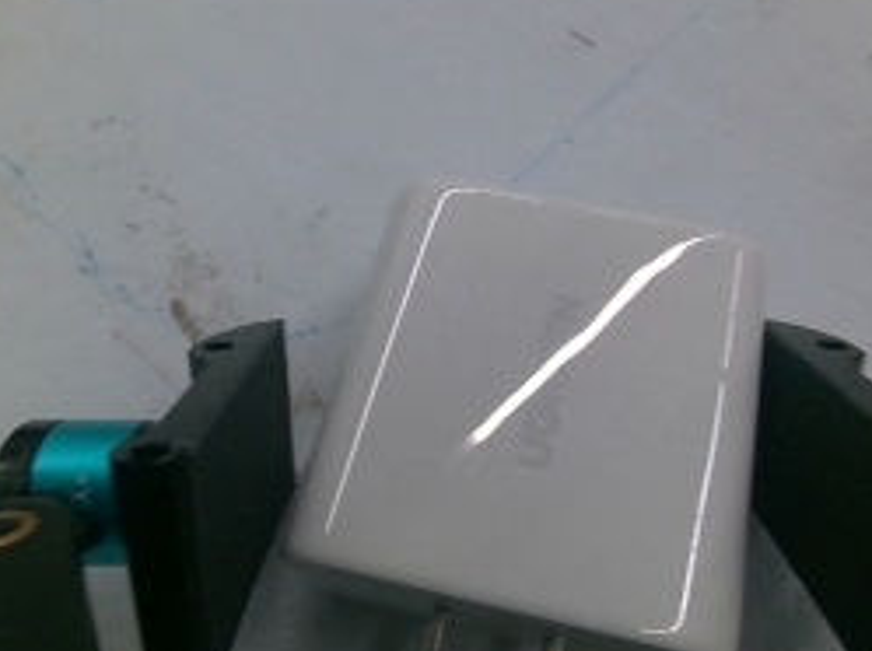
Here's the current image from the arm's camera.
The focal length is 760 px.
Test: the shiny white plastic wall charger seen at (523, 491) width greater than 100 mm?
no
